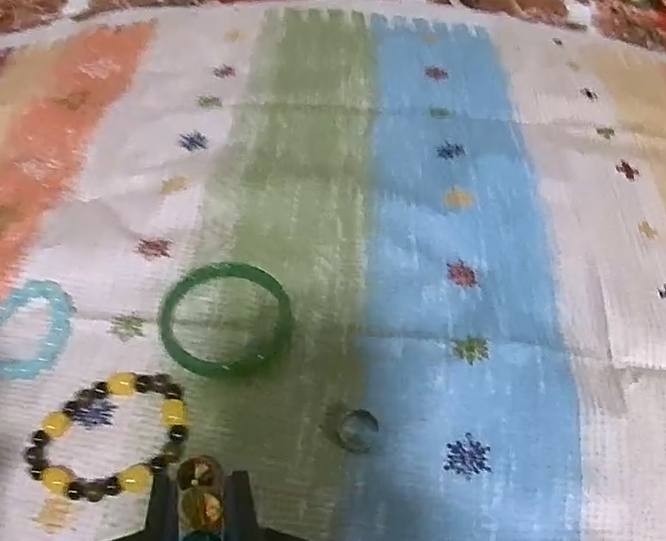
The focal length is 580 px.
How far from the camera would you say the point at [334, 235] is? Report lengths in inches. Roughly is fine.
about 14 inches
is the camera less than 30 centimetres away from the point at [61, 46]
no
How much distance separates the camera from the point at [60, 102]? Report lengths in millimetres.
about 479 millimetres
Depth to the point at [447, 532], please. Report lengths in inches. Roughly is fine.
about 9 inches
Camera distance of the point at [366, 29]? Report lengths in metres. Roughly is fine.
about 0.54 metres
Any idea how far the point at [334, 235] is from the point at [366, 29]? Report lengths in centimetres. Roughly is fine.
about 29 centimetres
